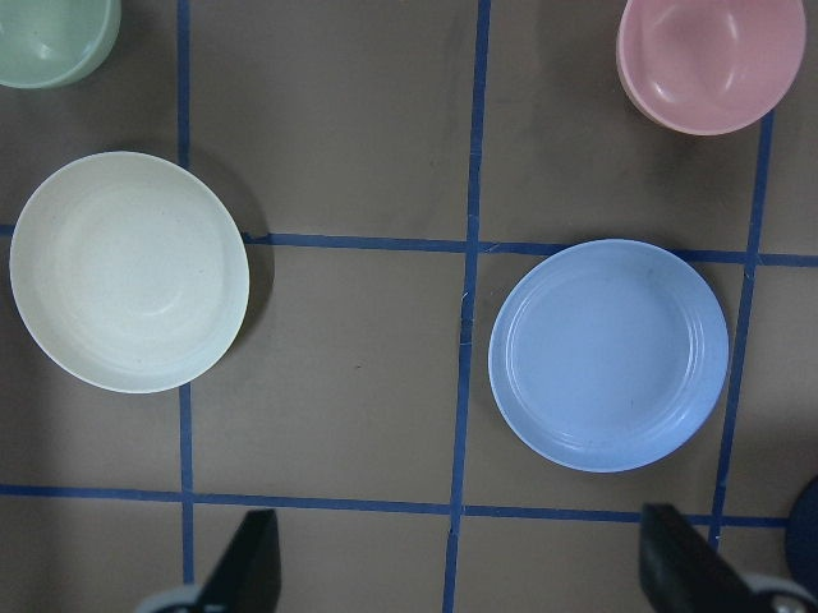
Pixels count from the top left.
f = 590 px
> If the cream plate at <129, 272> were nudged away from the picture's centre line, which way would it travel, right or left?
left
> Which half, top or bottom, does the cream plate at <129, 272> occupy after the frame is given a three-quarter turn clockwise?
bottom
